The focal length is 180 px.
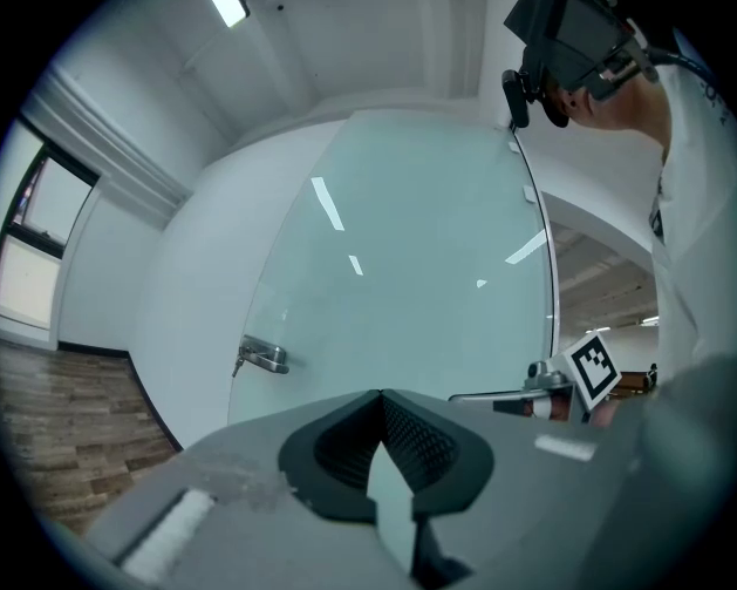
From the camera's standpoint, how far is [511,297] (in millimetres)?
418

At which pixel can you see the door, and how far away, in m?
[404, 242], 0.499 m

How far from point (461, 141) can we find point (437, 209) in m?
0.46

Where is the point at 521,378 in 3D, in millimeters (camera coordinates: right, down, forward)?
(420, 228, 364)

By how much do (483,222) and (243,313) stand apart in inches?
33.48

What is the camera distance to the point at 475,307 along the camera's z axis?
42.9cm

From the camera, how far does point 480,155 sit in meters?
0.55

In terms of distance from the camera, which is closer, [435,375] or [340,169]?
[435,375]

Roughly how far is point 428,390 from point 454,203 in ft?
1.87

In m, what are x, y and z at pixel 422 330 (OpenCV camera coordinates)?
(0.138, 0.090, 0.435)

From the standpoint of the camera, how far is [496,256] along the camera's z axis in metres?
0.45

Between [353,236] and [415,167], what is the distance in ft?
1.24

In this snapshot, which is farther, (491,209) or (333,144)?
(333,144)

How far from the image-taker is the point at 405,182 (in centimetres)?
55.7

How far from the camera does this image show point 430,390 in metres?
0.40

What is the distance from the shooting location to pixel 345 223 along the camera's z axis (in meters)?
0.54

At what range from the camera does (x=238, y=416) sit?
1.427 ft
